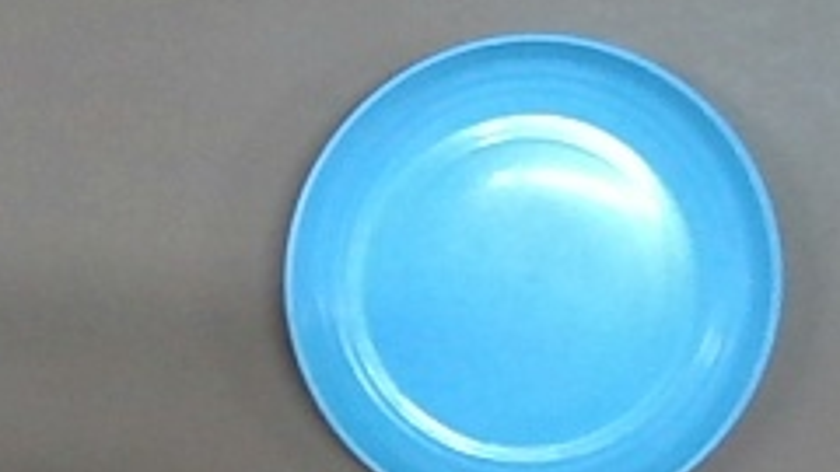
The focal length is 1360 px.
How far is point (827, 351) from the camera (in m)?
0.562
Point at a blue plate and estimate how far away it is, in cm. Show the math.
Position in the image: (537, 277)
Edges: (285, 281), (782, 281)
Size in pixels = 782 − 285 = 497 px
Physical size ≈ 19.8 cm
Distance = focal length × physical size ÷ size in pixels = 1360 × 19.8 ÷ 497 = 54.2 cm
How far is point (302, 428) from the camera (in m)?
0.582
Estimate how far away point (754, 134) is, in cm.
54.8
